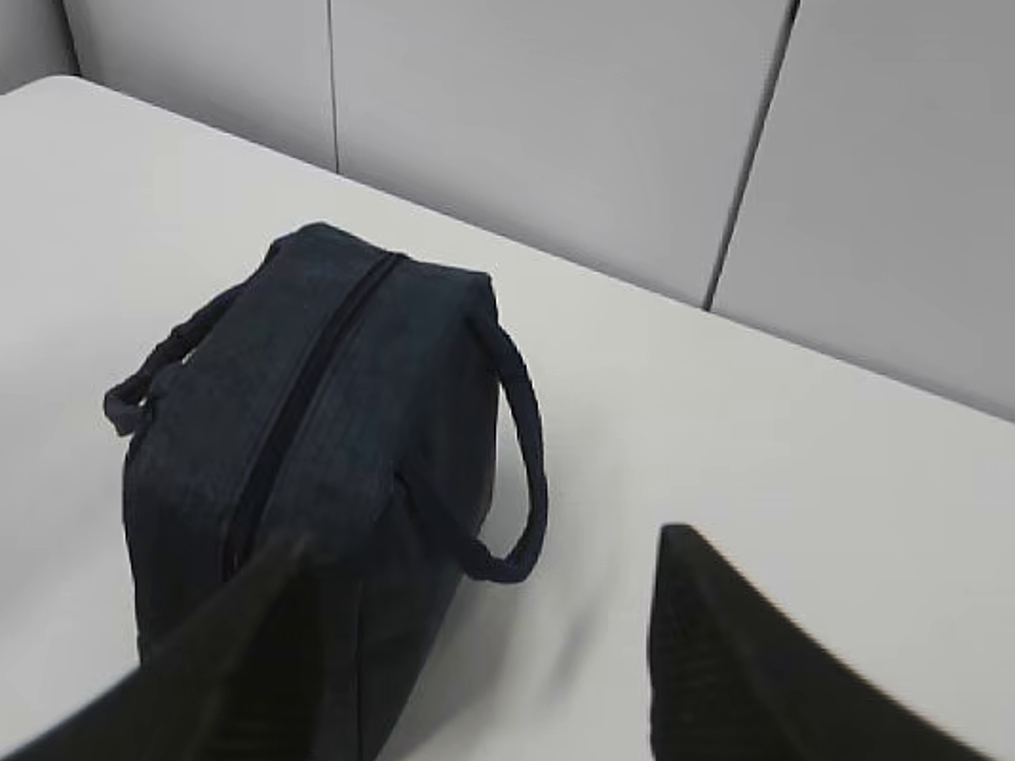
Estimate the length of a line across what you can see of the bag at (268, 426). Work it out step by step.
Real span ≈ 19.7 cm
Opposite edges: (166, 341), (455, 582)
Span in the image = √((455 − 166)² + (582 − 341)²) = 376 px
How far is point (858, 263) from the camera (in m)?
0.683
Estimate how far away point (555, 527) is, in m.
0.589
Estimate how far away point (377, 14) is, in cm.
79.4
